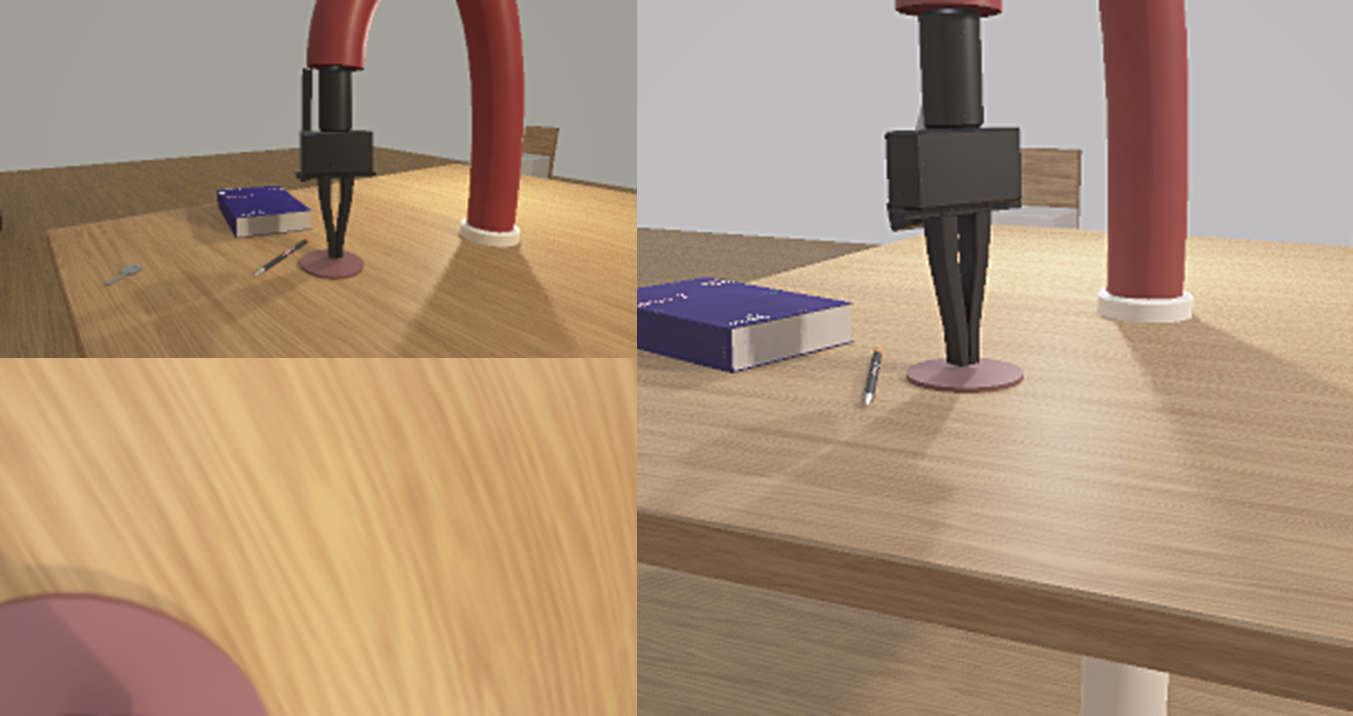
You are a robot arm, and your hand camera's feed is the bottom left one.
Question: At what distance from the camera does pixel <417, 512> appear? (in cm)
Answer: The depth is 11 cm.

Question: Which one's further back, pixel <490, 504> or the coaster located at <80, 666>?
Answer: The more distant is pixel <490, 504>.

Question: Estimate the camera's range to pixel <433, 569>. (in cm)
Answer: 11 cm.

